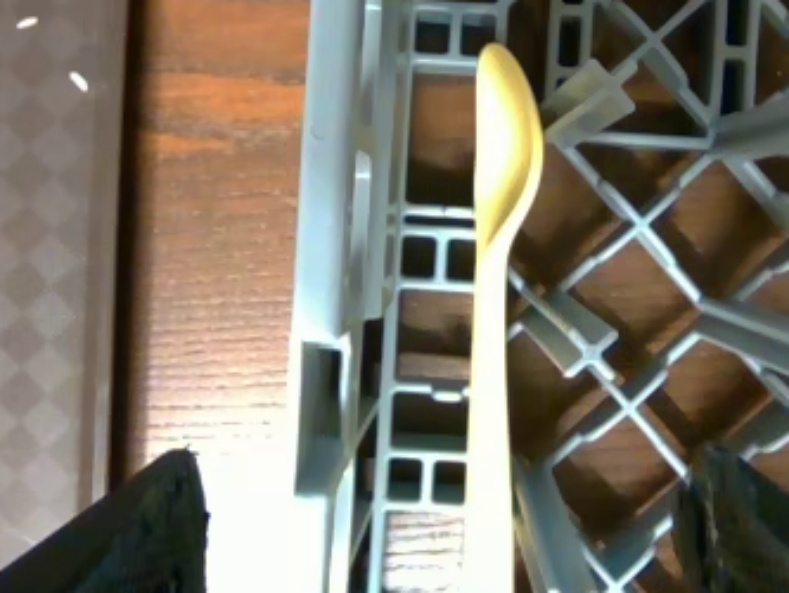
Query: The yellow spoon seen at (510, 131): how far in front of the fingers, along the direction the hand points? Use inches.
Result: Approx. 2.9 inches.
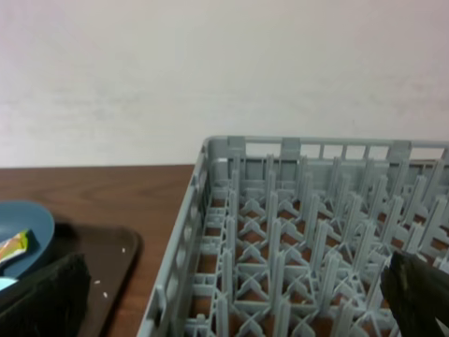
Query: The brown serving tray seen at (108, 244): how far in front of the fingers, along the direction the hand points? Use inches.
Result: Approx. 11.0 inches.
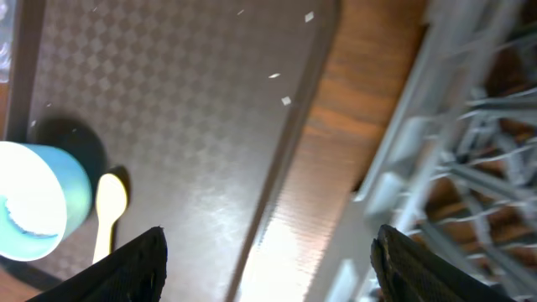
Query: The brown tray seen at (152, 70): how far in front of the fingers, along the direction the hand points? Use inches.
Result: Approx. 8.0 inches.
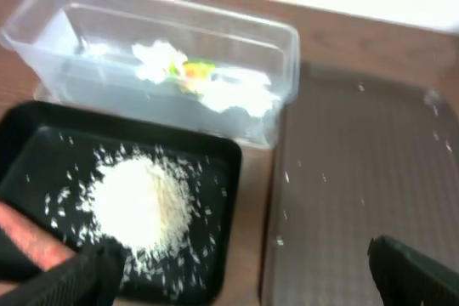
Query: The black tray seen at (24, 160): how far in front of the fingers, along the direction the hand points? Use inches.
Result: Approx. 8.5 inches.
